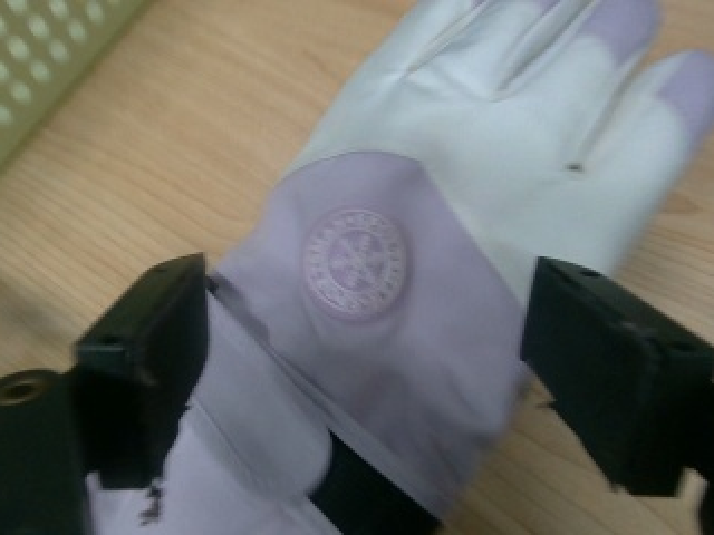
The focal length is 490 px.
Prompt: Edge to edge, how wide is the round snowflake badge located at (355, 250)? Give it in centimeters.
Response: 2.2 cm

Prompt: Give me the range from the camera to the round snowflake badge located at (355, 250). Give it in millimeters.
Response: 108 mm

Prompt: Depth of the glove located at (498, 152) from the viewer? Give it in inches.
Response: 4.5 in

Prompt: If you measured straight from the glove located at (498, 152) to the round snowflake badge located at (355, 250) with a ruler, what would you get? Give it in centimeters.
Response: 4.3 cm

